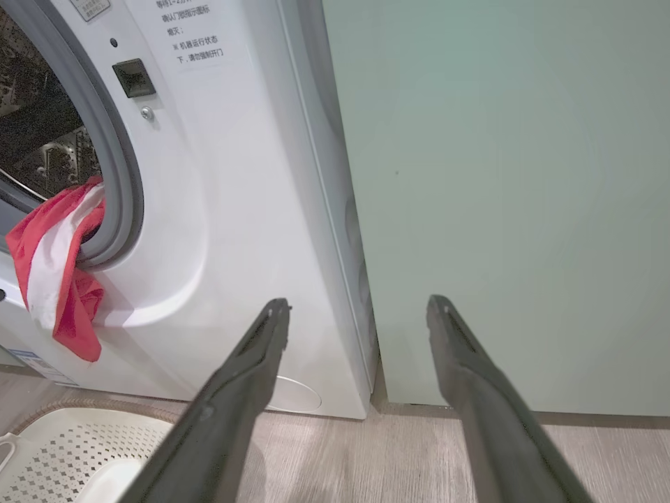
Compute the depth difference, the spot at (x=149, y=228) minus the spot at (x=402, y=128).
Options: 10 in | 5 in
5 in
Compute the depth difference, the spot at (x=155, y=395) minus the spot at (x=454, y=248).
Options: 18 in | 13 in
13 in
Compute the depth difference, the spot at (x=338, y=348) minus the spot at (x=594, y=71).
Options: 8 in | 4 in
8 in
